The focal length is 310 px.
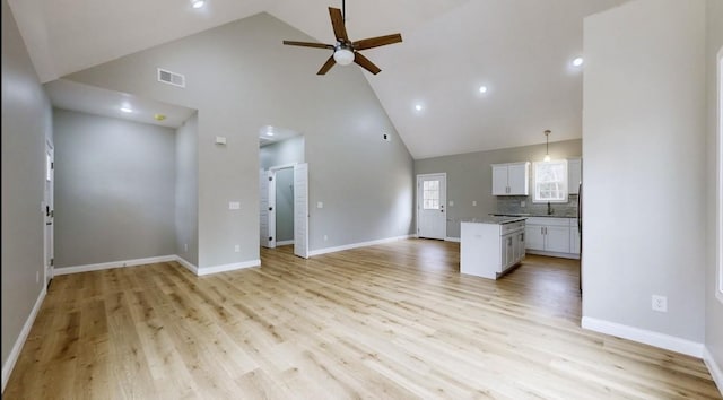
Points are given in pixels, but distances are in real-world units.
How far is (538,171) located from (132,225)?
8.52 metres

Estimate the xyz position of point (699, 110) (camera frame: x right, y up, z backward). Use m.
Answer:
(2.78, 0.74, -2.58)

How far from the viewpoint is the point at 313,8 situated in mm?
5516

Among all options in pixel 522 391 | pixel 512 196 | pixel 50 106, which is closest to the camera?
pixel 522 391

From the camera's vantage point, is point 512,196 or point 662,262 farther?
point 512,196

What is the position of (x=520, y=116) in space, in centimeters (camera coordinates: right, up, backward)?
(348, 182, -690)

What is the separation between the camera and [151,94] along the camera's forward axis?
451cm

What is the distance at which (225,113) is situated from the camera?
5250 millimetres

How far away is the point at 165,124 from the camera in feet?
19.3

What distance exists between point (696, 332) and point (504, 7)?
4.80 metres

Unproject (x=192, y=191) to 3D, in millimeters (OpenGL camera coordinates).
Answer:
(-2792, 140, -5203)

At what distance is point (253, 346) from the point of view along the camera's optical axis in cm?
277

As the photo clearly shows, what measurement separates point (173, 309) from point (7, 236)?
169 centimetres

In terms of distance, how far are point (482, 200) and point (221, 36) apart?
6.92 metres

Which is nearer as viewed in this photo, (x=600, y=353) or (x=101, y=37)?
(x=600, y=353)

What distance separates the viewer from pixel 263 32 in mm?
5664

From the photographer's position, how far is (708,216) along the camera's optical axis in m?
2.51

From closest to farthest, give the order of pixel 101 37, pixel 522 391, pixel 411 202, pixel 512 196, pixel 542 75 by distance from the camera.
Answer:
pixel 522 391 → pixel 101 37 → pixel 542 75 → pixel 512 196 → pixel 411 202

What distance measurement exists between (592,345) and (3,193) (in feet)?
15.6

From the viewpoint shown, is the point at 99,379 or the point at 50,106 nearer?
the point at 99,379

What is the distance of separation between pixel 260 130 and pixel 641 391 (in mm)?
6159

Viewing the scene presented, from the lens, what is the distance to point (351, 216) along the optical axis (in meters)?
7.55

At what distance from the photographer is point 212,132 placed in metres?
5.13
